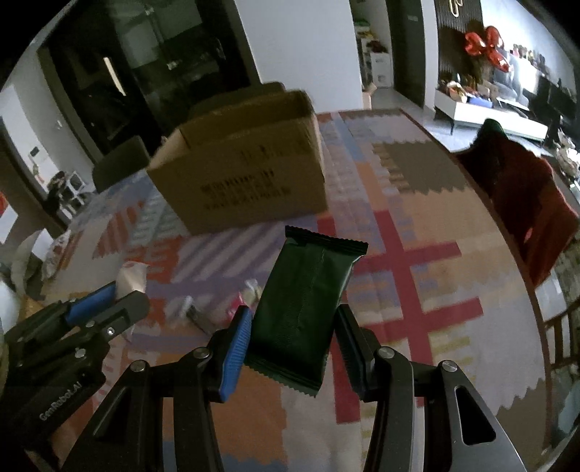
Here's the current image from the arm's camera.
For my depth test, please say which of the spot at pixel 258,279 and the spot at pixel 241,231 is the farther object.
The spot at pixel 241,231, I'd say.
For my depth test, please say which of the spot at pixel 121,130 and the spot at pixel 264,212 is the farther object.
The spot at pixel 121,130, I'd say.
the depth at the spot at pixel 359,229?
It's 30.2 cm away.
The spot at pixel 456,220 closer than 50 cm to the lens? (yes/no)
Yes.
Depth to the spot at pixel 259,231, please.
Around 33.8 cm.
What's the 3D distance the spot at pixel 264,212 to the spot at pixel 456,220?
I'd say 29.6 cm.
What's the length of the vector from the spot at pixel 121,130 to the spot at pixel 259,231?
About 195.5 cm.
